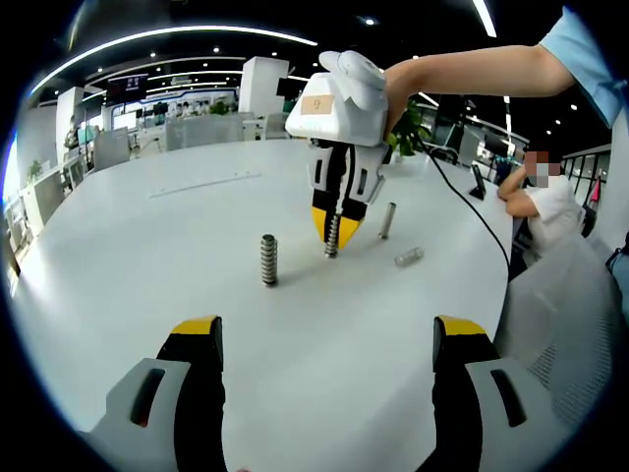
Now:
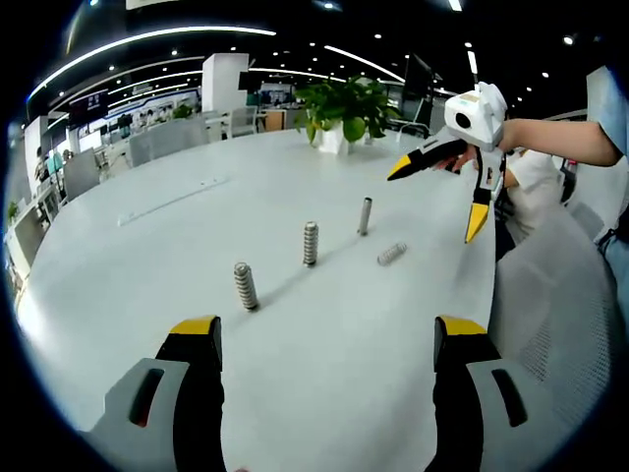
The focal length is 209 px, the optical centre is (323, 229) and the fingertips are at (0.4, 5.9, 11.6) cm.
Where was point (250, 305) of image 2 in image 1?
[269, 279]
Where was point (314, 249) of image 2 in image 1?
[336, 239]
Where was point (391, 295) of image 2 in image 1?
[405, 294]
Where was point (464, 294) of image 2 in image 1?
[474, 302]
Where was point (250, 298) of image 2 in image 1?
[271, 272]
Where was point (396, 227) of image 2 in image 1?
[416, 236]
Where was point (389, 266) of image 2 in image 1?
[405, 268]
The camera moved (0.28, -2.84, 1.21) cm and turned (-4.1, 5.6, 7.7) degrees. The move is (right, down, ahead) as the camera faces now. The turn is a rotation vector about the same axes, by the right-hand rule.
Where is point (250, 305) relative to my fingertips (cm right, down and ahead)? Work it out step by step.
Match in image 1: (269, 279)
Lens distortion: too large to triangulate
Depth ≈ 18.4 cm
Right of the camera ≈ -7.1 cm
Down from the camera ≈ 7.4 cm
Offset = (right, down, depth) - fingertips = (-7.1, 7.4, 18.4) - (0.4, 5.9, 11.6) = (-7.5, 1.5, 6.8) cm
Would closing now pinch that exact spot? no
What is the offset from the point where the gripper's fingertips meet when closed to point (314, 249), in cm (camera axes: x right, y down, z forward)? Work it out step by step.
Match in image 1: (336, 239)
Lens distortion: small
With the camera's turn undone = (336, 239) rotated by (4.1, -5.6, -7.7) degrees = (316, 224)
Disparity in y = 224 - 249 = -25 px
Pixels from centre = 224 - 229 = -5 px
Depth = (focal length · move down - pixels from centre · move ahead) / disparity = (209 · (-2.84) - (-5) · 1.21) / (-25) = (-593.56 - (-6.05)) / (-25) = -587.51 / (-25) = 23.5 cm
Right of the camera = (x - centre x) · depth / focal length = (314 - 323) · 23.5 / 209 = -1.0 cm
Down from the camera = (y - centre y) · depth / focal length = (249 - 229) · 23.5 / 209 = 2.2 cm
Offset = (right, down, depth) - fingertips = (-1.0, 2.2, 23.5) - (0.4, 5.9, 11.6) = (-1.4, -3.7, 11.9) cm
Would closing now pinch that exact spot? no
